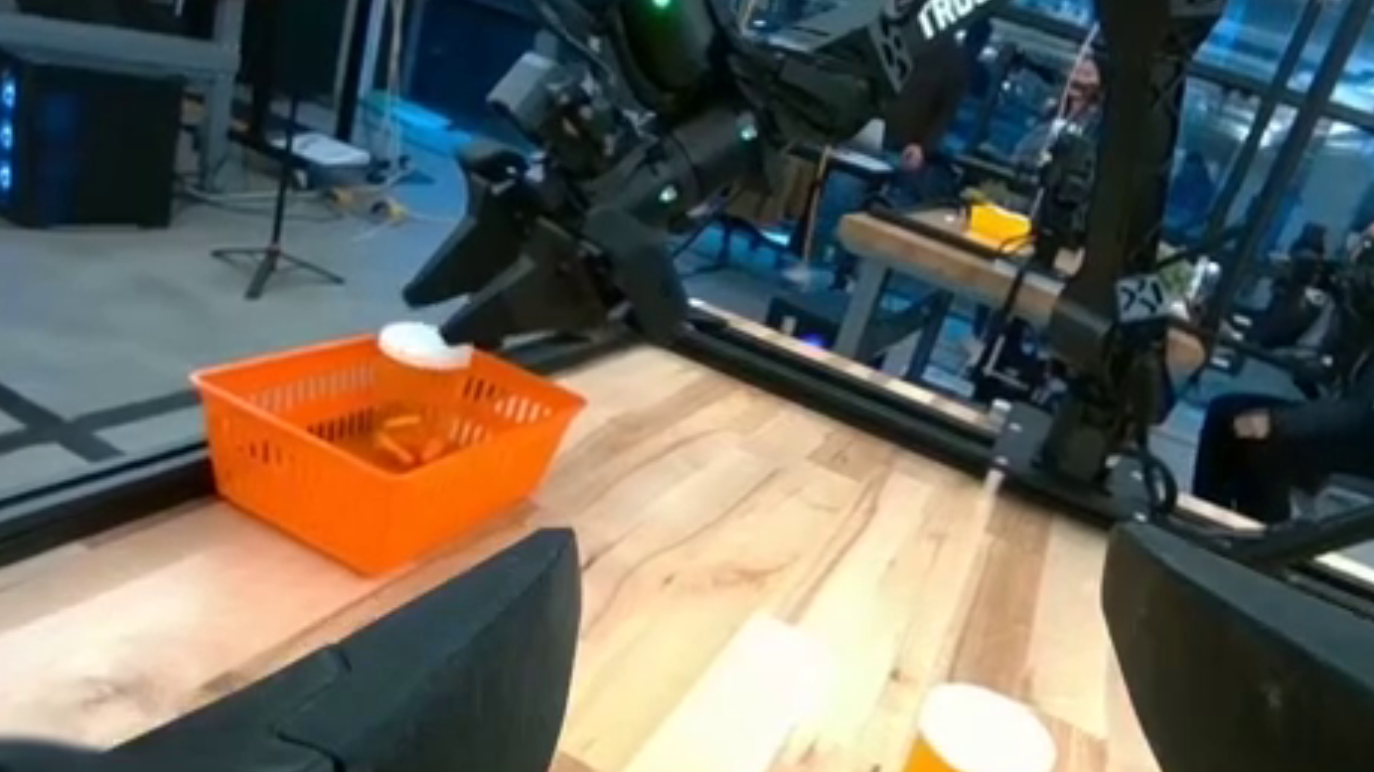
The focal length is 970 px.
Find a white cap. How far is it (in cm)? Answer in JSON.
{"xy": [415, 347], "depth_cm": 46.9}
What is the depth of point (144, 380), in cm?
212.6
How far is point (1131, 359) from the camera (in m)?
0.688
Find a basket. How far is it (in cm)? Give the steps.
Position in the image: (394, 511)
Edge pixels: (219, 486), (573, 415)
Apparent span = √((573 - 219)² + (486 - 415)²) = 361 px
Actual span ≈ 15.4 cm
Distance from the camera = focal length · actual span / apparent span = 970 · 15.4 / 361 = 41.4 cm
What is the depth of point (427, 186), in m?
4.240
